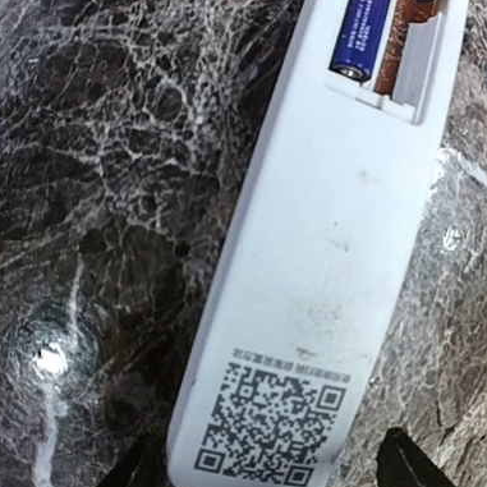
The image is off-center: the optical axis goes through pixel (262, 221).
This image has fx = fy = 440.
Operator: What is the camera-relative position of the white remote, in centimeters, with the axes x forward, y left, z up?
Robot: 8.2, -1.0, -0.5
